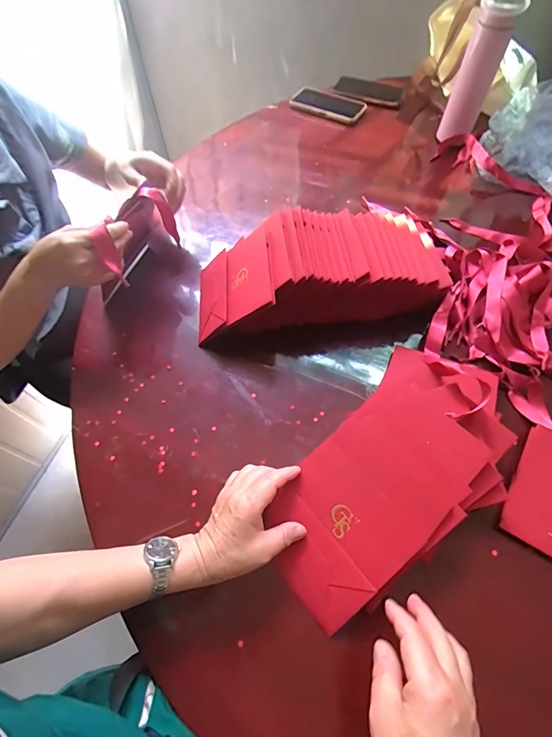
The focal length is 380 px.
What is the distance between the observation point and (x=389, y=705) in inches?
10.53

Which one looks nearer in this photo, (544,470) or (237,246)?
(544,470)

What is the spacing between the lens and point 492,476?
1.325 feet

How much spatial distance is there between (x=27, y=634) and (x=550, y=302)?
2.464ft

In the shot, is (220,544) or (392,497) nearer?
(220,544)

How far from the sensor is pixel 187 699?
36.0 centimetres

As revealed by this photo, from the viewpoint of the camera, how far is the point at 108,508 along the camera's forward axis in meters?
0.44

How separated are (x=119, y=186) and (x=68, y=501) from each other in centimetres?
111.1

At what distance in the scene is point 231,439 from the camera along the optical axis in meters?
0.48

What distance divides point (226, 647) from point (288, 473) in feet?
0.60

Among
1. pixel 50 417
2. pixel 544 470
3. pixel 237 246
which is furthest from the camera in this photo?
pixel 50 417

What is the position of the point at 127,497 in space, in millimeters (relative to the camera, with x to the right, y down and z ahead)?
(-178, 155, 449)

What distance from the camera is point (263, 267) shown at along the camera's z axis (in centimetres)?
52.9

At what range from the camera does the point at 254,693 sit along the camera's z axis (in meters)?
0.36

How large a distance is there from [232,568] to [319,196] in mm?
656

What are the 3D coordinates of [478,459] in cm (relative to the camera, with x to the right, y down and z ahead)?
(22.1, 9.9, 40.9)

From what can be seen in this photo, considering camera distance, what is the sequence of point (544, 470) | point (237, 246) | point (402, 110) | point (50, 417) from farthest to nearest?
point (50, 417) > point (402, 110) > point (237, 246) > point (544, 470)

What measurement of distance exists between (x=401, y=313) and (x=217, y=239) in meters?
0.37

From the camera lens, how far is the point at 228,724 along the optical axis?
0.35 m

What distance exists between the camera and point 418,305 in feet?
1.81

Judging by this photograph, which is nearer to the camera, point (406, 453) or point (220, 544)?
point (220, 544)

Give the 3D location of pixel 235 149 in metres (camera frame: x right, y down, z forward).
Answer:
(-0.100, -0.544, 0.931)

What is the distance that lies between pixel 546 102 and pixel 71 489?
172.6 cm
